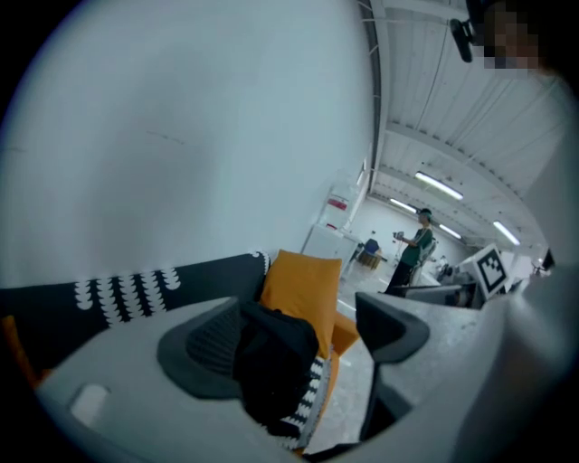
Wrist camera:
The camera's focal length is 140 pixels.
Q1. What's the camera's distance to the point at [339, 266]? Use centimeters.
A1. 80.7

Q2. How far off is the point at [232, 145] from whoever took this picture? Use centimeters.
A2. 37.6

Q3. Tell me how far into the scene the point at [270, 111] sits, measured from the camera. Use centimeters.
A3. 42.0

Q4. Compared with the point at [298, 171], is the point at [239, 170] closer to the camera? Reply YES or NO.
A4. YES

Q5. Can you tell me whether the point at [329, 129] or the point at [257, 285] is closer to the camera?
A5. point at [257, 285]

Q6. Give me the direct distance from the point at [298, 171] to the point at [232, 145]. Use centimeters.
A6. 44.4

